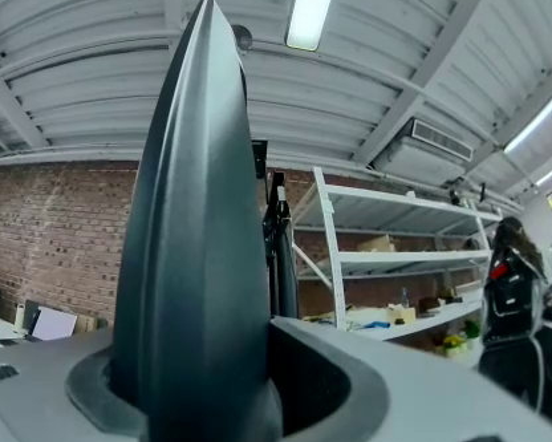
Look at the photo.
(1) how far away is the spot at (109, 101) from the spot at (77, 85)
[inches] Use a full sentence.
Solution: From the spot at (77, 85) to the spot at (109, 101) it is 14.3 inches.
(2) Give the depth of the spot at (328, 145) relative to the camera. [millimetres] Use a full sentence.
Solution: The z-distance from the camera to the spot at (328, 145) is 2341 millimetres.
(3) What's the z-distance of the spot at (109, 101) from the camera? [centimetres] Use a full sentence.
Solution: Seen from the camera, the spot at (109, 101) lies at a depth of 132.9 centimetres.
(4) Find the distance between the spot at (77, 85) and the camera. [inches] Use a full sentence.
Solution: Looking through the camera, the spot at (77, 85) is about 41.4 inches away.
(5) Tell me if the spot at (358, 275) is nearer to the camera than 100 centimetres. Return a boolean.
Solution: false
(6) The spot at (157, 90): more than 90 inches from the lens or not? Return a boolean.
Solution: false
